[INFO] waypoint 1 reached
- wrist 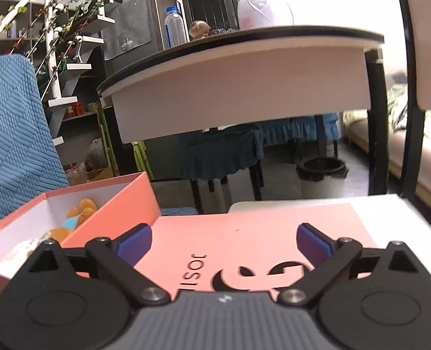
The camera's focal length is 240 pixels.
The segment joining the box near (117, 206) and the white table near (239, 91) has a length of 35.7 cm.
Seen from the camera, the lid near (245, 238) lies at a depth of 31.8 cm.
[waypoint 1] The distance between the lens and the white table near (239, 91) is 51.0 cm.
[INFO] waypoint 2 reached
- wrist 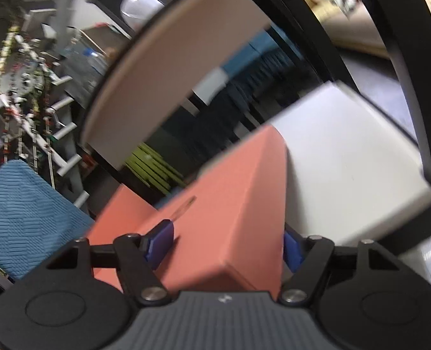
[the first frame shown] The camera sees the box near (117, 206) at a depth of 31.8 cm.
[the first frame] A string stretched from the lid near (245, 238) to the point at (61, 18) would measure 166.3 cm.
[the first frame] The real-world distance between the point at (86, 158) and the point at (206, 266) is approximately 232.8 cm.
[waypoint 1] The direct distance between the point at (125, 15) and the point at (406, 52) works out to 208.2 cm.
